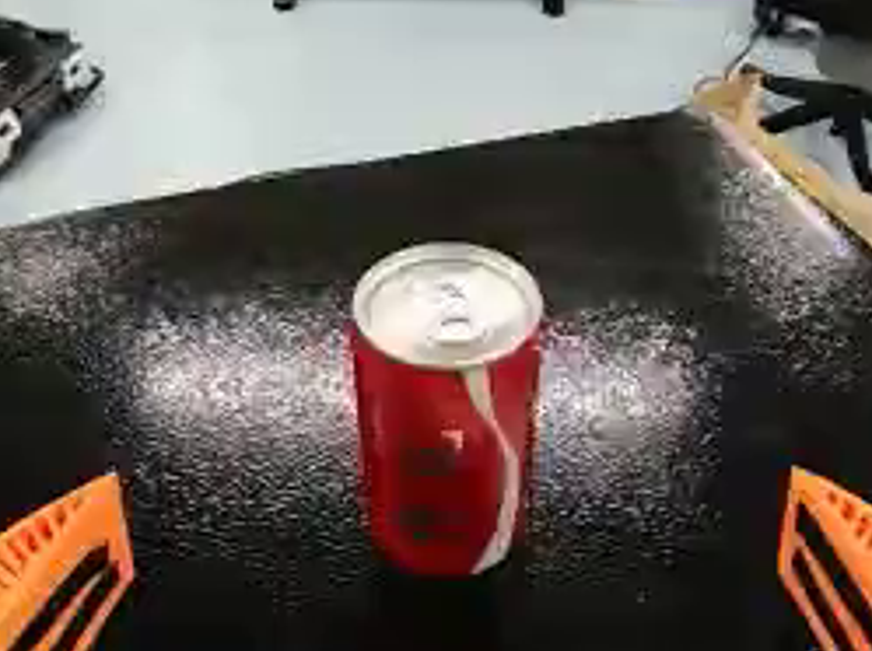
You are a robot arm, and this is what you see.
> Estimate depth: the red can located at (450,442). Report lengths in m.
0.238 metres
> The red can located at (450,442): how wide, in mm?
53 millimetres
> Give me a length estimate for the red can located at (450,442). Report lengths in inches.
4.4 inches
